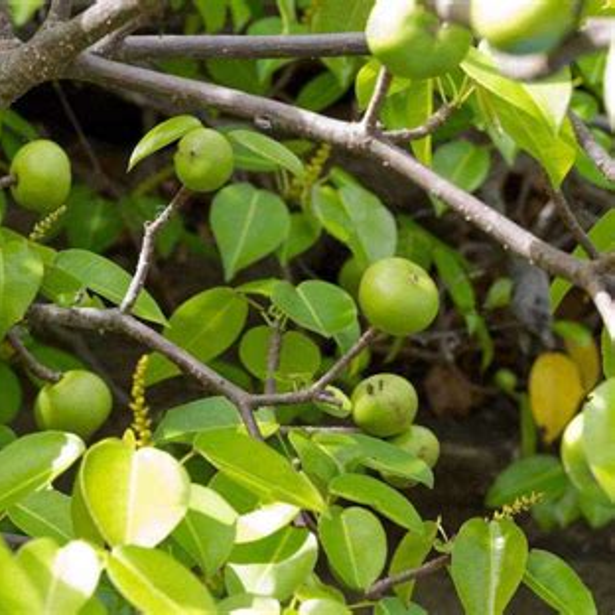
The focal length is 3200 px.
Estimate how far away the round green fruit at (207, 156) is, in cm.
141.9
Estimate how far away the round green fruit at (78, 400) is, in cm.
143.8
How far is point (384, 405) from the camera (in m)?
1.439
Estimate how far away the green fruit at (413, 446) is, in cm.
146.2
